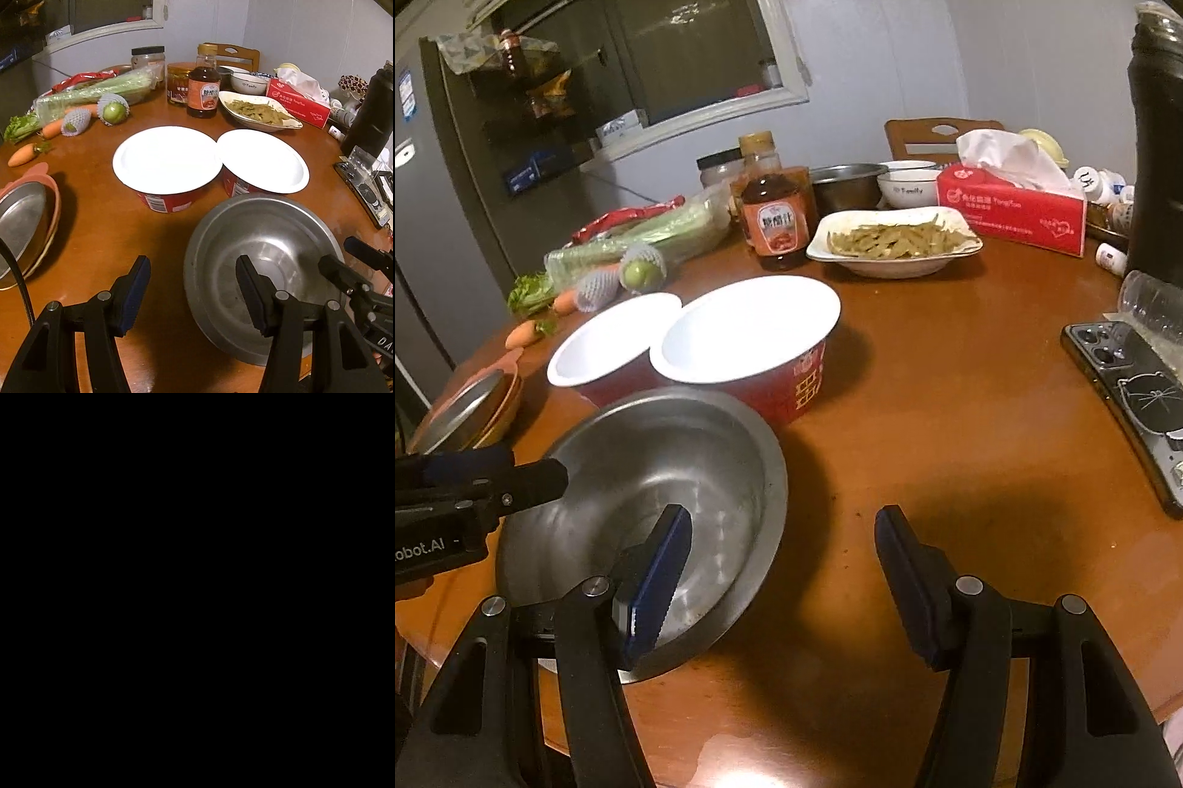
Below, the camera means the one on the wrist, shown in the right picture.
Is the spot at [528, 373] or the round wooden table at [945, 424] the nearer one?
The round wooden table at [945, 424].

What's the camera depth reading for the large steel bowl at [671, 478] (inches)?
7.5 inches.

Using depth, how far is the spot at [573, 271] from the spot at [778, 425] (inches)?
18.2 inches.

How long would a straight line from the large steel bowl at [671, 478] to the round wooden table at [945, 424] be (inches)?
5.9 inches.

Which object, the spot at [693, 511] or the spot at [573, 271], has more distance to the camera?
The spot at [573, 271].

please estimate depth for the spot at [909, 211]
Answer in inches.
15.2 inches.

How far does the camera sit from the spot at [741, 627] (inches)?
5.2 inches.

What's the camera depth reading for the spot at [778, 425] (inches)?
8.3 inches.

